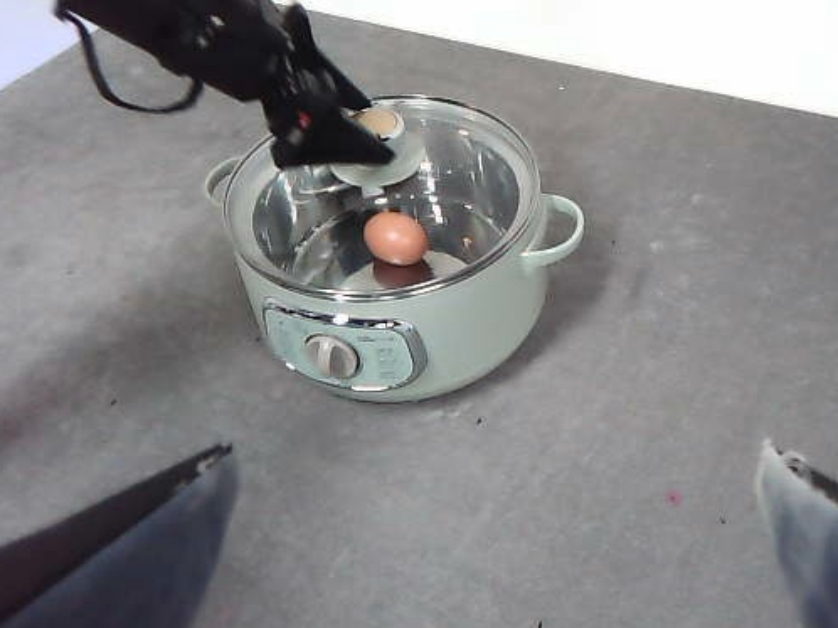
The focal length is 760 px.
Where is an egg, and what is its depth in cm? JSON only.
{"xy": [394, 236], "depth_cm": 61.0}
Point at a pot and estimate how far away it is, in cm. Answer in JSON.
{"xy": [376, 330], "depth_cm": 51.7}
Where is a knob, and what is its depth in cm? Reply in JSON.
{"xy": [335, 356], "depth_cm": 52.6}
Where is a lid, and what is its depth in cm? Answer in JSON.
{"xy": [461, 174], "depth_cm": 63.8}
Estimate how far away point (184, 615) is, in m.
0.110
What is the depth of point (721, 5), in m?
0.821
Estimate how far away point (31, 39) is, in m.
0.950
